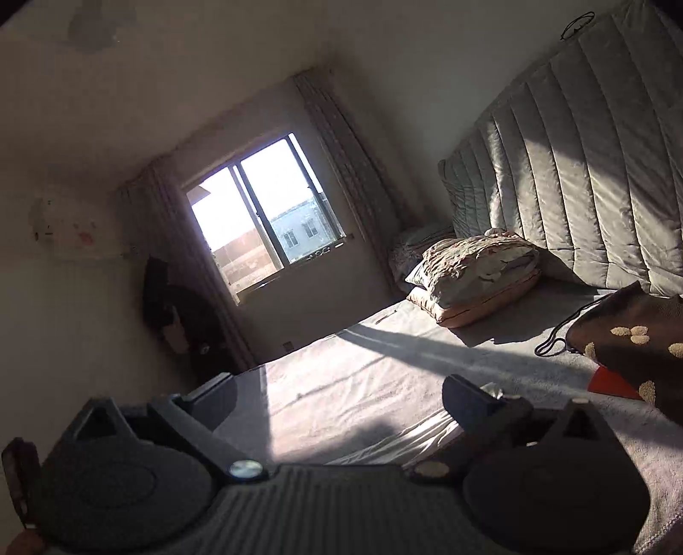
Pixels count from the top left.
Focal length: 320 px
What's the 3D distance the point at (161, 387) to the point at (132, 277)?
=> About 1.08 m, straight-line.
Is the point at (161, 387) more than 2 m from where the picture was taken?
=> Yes.
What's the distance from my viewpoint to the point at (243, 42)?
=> 1.77 m.
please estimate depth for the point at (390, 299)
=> About 2.83 m from the camera.
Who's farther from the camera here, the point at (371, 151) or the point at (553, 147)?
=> The farther one is the point at (371, 151).
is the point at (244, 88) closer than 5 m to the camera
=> Yes.
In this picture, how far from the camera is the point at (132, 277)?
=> 2.56 m from the camera.
